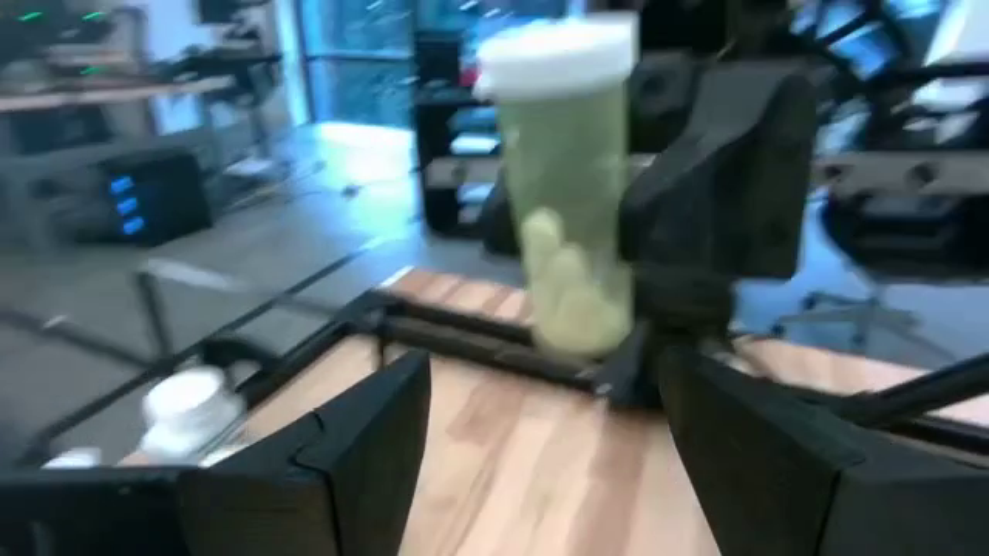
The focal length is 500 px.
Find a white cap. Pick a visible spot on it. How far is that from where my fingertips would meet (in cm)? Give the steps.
Where the fingertips would meet: at (546, 370), depth ≈ 11.0 cm
White cap: at (567, 56), depth ≈ 7.6 cm
Ahead = object depth − fingertip depth = 7.6 − 11.0 = -3.4 cm
Right of the fingertips ≈ 0.0 cm
Down from the fingertips ≈ -5.4 cm
Straight-line distance = √(ahead² + right² + down²) = √((-3.4)² + 0.0² + (-5.4)²) = 6.4 cm
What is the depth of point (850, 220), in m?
0.155
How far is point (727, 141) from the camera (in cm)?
11.9
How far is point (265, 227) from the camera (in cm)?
316.4
